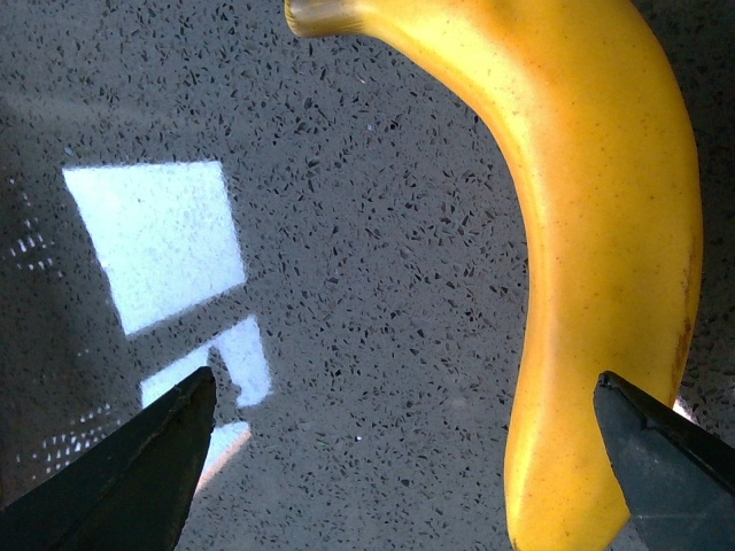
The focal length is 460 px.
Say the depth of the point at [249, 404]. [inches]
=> 7.5 in
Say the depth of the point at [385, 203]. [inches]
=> 6.0 in
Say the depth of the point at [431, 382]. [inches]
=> 6.4 in
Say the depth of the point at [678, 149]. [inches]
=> 3.7 in
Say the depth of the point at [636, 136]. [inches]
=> 3.7 in
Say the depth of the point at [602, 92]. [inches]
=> 3.7 in
